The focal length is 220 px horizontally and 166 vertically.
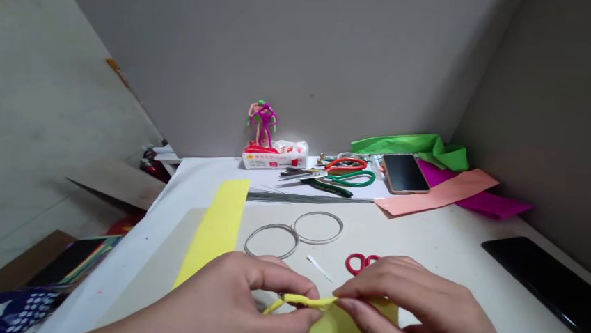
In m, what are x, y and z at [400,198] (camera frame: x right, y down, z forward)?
(0.210, 0.085, 0.408)

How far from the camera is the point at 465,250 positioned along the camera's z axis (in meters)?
0.27

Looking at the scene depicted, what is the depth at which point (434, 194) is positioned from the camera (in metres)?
0.41

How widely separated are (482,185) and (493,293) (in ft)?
0.91

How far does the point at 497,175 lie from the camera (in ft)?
1.33

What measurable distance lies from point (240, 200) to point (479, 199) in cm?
46.2

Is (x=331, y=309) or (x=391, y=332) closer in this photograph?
(x=391, y=332)

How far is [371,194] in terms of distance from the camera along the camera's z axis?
441mm

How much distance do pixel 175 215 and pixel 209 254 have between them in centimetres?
15.1

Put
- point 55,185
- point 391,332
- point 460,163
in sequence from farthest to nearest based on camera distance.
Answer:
point 55,185, point 460,163, point 391,332

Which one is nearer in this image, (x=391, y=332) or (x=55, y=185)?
(x=391, y=332)

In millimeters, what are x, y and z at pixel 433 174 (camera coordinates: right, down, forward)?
(313, 25, 467)

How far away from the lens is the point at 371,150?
605mm

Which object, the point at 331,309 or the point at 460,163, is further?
the point at 460,163

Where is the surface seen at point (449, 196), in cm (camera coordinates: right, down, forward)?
(30.2, 7.6, 39.1)

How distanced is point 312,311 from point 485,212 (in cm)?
38.2

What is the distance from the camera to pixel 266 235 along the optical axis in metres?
0.33

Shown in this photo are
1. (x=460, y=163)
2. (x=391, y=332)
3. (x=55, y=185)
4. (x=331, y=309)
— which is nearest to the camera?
(x=391, y=332)

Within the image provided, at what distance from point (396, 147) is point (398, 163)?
0.22 metres

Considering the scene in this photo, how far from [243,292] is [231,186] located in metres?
0.41

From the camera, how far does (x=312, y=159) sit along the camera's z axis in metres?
0.64

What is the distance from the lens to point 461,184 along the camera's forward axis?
0.41 m

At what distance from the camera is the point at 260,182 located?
0.53 metres
